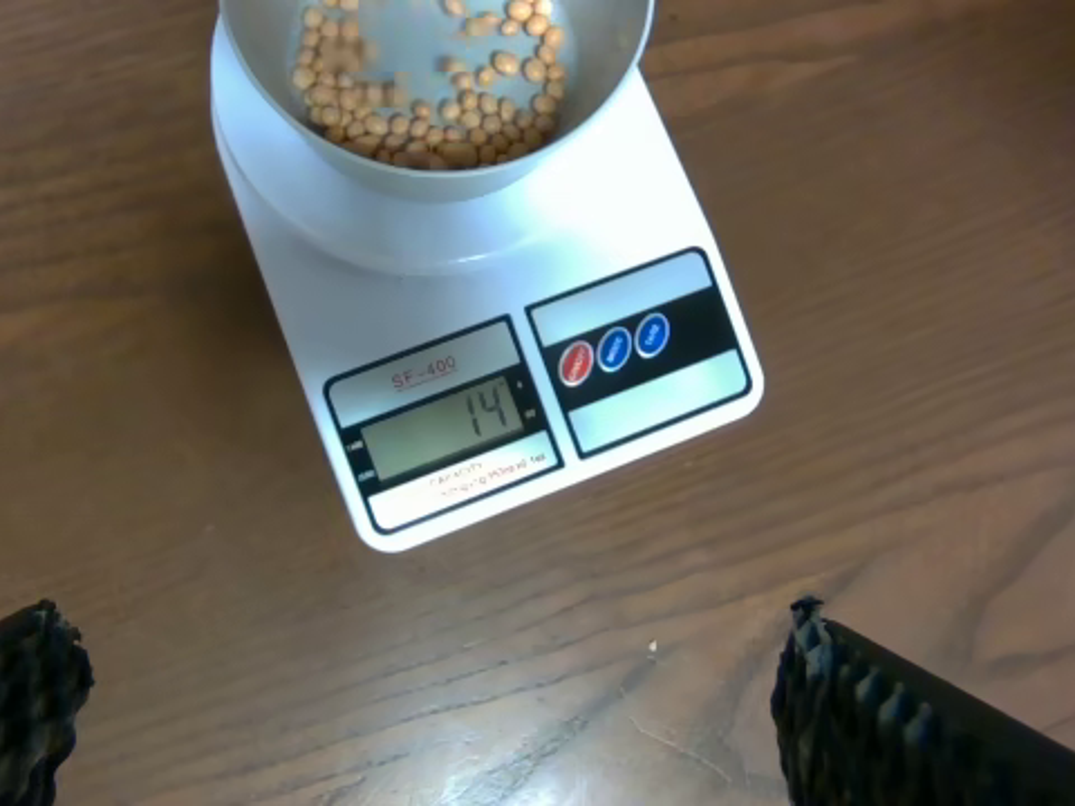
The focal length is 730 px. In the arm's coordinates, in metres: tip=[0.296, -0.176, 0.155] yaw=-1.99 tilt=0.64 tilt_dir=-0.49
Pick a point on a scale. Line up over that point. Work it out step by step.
Scale: at (453, 484)
Going straight down, the gripper lands at: (406, 582)
Error right in the image ≈ 0.015 m
Error up in the image ≈ 0.033 m
Image right, in the arm's axes = (cos(yaw), sin(yaw)) = (cos(-1.99), sin(-1.99)) = (-0.407, -0.913)
Image up, in the arm's axes = (-sin(yaw), cos(yaw)) = (0.913, -0.407)
Move = error right × image right + error up × image up = 0.015 × (-0.407, -0.913) + 0.033 × (0.913, -0.407) = (0.024, -0.027) m
Target = tip + move = (0.296, -0.176) + (0.024, -0.027) = (0.320, -0.203) m
Length of the move = √(0.024² + (-0.027)²) = 0.036 m
Lined up before the move (within 0.02 m)? 0.036 ≥ 0.02, so no
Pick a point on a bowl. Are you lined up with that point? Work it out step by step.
Bowl: at (435, 130)
Going straight down, the gripper lands at: (406, 582)
Error right in the image ≈ 0.006 m
Error up in the image ≈ 0.139 m
Image right, in the arm's axes = (cos(yaw), sin(yaw)) = (cos(-1.99), sin(-1.99)) = (-0.407, -0.913)
Image up, in the arm's axes = (-sin(yaw), cos(yaw)) = (0.913, -0.407)
Move = error right × image right + error up × image up = 0.006 × (-0.407, -0.913) + 0.139 × (0.913, -0.407) = (0.124, -0.062) m
Target = tip + move = (0.296, -0.176) + (0.124, -0.062) = (0.420, -0.238) m
Length of the move = √(0.124² + (-0.062)²) = 0.139 m
Lined up (within 0.02 m)? 0.139 ≥ 0.02, so no
